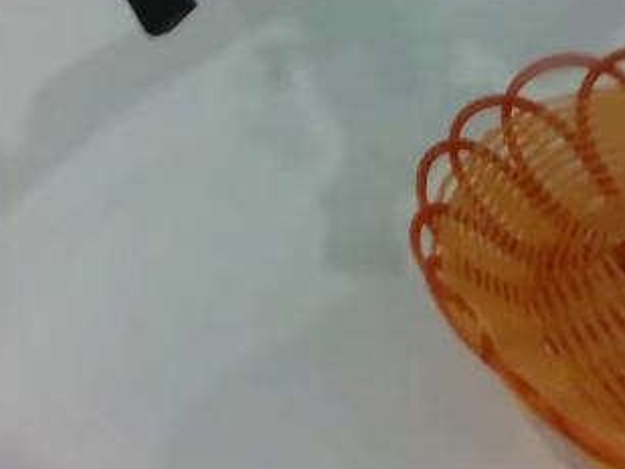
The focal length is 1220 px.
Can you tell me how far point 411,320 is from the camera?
1.328 feet

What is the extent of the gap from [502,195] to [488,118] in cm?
5.0

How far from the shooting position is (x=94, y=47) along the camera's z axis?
0.615 metres

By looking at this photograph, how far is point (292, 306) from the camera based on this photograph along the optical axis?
1.402ft

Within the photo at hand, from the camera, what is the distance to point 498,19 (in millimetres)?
534

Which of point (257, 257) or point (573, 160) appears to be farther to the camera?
point (257, 257)

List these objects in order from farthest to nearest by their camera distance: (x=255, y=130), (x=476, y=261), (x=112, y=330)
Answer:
(x=255, y=130) → (x=112, y=330) → (x=476, y=261)

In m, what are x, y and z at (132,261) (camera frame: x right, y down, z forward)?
(-0.068, 0.010, 0.474)

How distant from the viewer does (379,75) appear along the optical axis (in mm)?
524

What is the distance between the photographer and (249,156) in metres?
0.506

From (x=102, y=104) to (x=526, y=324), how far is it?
282 mm

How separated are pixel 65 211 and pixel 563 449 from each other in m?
0.248

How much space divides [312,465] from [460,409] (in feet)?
0.156

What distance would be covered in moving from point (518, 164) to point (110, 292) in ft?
0.548

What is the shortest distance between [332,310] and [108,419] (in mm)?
82

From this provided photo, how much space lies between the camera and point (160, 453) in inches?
15.41

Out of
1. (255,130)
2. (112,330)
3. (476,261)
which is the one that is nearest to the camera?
(476,261)

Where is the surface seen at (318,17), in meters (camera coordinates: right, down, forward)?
(0.003, -0.102, 0.579)

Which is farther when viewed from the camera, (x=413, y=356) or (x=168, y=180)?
(x=168, y=180)

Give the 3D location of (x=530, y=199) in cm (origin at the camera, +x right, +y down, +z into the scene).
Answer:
(6.9, -1.1, 38.1)

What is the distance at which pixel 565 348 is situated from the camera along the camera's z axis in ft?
1.134

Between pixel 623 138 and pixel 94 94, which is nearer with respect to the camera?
pixel 623 138

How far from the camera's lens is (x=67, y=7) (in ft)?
2.155
